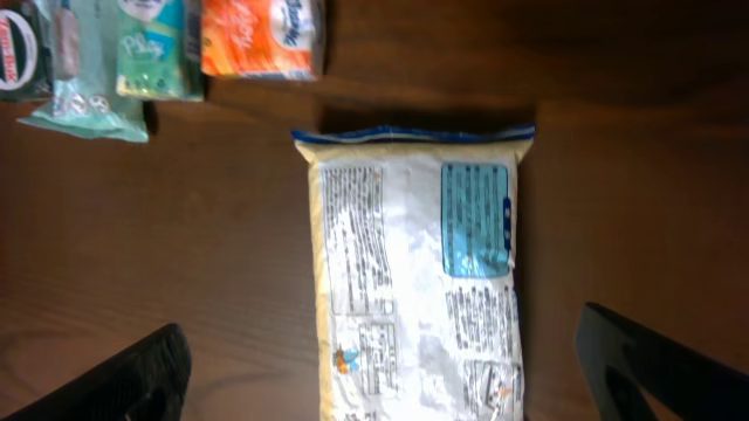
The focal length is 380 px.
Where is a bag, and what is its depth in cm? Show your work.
Position in the image: (414, 187)
Edges: (315, 275), (511, 272)
Span in pixels = √((511 − 315)² + (275 − 272)²) = 196 px
Real span ≈ 10.5 cm
Depth = focal length × real span ÷ span in pixels = 380 × 10.5 ÷ 196 = 20.4 cm
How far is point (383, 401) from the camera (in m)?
0.209
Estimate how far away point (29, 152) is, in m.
0.312
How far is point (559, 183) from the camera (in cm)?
21.8
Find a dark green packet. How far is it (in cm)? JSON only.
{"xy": [25, 25], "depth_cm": 26.8}
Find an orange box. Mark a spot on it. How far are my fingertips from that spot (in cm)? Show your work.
Where the fingertips would meet: pixel (370, 348), depth ≈ 9.5 cm
Orange box: pixel (263, 34), depth ≈ 22.2 cm
Forward = object depth − fingertip depth = 22.2 − 9.5 = 12.7 cm
Right of the fingertips ≈ -6.3 cm
Down from the fingertips ≈ -13.7 cm
Distance = √(forward² + right² + down²) = √(12.7² + (-6.3)² + (-13.7)²) = 19.7 cm
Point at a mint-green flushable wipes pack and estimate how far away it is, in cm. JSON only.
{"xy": [159, 75], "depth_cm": 23.9}
